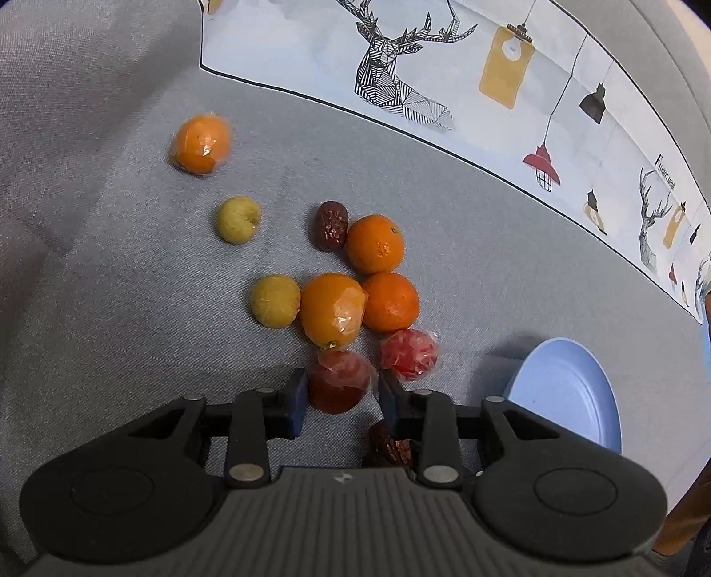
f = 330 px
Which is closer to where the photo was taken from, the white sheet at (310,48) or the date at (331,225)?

The date

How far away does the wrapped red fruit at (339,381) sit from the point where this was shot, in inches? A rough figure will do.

~6 in

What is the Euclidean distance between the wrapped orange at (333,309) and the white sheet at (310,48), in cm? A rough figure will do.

~30 cm

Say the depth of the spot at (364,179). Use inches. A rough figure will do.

~10 in

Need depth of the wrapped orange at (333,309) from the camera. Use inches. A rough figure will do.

~6 in

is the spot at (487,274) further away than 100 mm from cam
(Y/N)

Y

